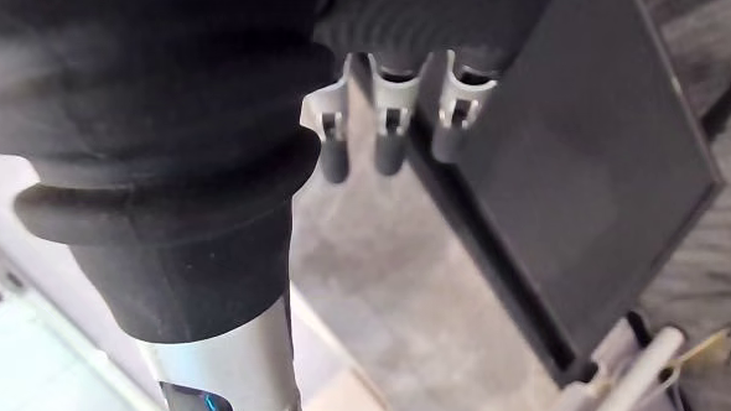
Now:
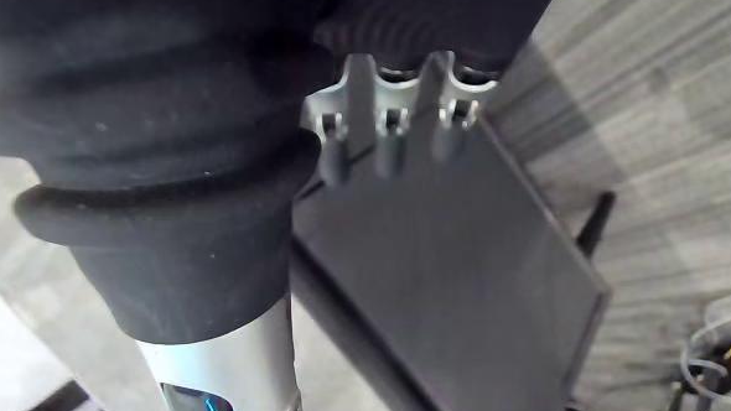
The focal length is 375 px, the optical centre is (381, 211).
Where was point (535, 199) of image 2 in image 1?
[663, 67]
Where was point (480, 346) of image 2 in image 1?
[571, 216]
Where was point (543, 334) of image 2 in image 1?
[640, 216]
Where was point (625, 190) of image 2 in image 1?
out of view
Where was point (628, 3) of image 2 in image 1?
out of view
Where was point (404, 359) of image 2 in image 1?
[492, 216]
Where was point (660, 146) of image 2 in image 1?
out of view
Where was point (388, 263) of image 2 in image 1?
[486, 116]
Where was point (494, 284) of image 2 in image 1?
[598, 155]
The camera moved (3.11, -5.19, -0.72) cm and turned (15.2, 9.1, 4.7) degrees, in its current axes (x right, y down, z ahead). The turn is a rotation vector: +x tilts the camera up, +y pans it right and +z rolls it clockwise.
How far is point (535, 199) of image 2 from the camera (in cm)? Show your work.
In image 1: (663, 67)
Lens distortion: small
With the camera's turn undone = (663, 67) rotated by (-15.2, -9.1, -4.7) degrees = (558, 164)
Parallax in y = 164 − 199 = -35 px
Pixels from centre = 164 − 211 = -47 px
Depth = (focal length × move down − pixels from centre × move ahead) / parallax = (375 × (-5.19) − (-47) × (-0.72)) / (-35) = (-1946.25 − 33.84) / (-35) = -1980.09 / (-35) = 56.6 cm
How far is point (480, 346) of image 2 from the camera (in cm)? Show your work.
In image 1: (571, 216)
Lens distortion: small
With the camera's turn undone = (571, 216) rotated by (-15.2, -9.1, -4.7) degrees = (510, 302)
Parallax in y = 302 − 346 = -44 px
Pixels from centre = 302 − 211 = 91 px
Depth = (focal length × move down − pixels from centre × move ahead) / parallax = (375 × (-5.19) − 91 × (-0.72)) / (-44) = (-1946.25 − (-65.52)) / (-44) = -1880.73 / (-44) = 42.7 cm
